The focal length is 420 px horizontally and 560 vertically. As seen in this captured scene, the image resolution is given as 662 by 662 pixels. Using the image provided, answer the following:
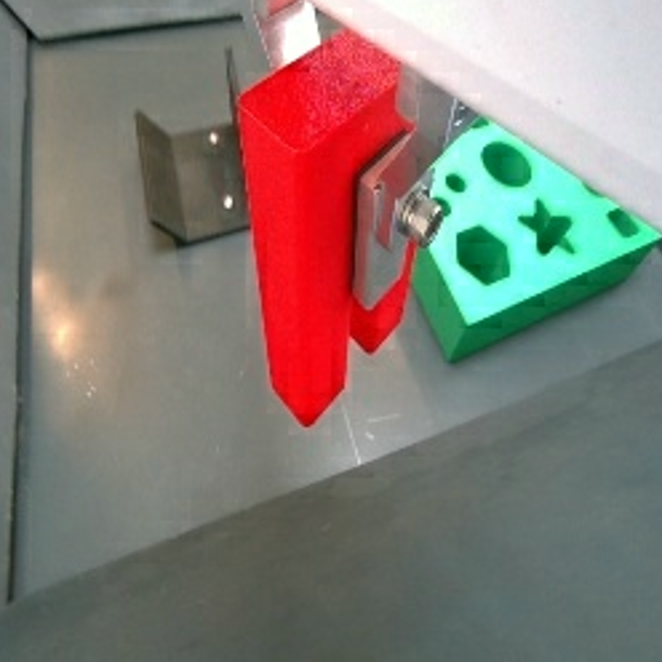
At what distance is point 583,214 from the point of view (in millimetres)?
401

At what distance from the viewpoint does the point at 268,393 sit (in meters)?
0.35

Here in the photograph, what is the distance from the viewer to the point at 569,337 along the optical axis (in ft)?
1.32

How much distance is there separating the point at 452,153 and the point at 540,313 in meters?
0.14

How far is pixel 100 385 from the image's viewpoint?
34.0cm

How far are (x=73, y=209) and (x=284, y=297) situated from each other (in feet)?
1.26

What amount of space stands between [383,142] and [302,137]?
24mm

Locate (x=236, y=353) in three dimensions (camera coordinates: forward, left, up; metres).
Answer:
(0.363, 0.083, -0.015)

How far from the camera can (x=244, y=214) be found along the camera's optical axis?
16.49 inches

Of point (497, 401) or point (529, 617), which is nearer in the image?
point (529, 617)

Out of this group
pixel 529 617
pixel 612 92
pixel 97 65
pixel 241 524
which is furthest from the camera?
pixel 97 65

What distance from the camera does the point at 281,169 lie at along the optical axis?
3.93 inches

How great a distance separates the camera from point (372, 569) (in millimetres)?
226

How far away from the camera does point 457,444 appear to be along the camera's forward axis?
32.2 cm

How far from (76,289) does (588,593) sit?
0.41m

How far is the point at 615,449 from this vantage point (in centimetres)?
27.3

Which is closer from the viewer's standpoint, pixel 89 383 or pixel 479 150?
pixel 89 383

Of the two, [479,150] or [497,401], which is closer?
[497,401]

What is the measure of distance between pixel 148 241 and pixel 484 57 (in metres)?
0.40

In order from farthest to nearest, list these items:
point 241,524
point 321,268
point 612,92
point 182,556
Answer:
1. point 241,524
2. point 182,556
3. point 321,268
4. point 612,92

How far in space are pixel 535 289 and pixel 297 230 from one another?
12.25 inches

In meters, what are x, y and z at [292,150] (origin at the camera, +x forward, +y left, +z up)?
(0.094, 0.009, 0.031)

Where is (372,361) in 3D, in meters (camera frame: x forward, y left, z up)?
(0.373, -0.037, -0.020)
